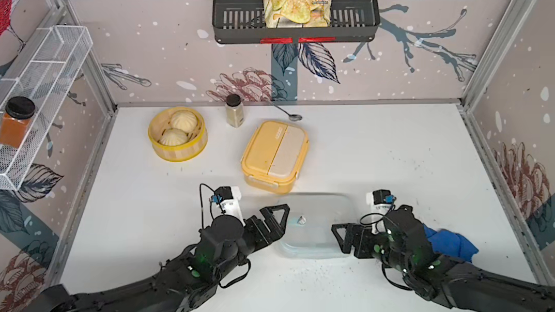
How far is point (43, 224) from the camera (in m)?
0.927
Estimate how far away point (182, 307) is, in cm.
59.5
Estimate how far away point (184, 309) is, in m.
0.609
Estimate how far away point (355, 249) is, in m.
0.781
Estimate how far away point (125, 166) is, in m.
1.088
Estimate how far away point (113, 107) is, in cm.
126.5
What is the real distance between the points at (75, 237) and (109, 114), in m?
0.474
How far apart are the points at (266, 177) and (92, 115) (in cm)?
62.3
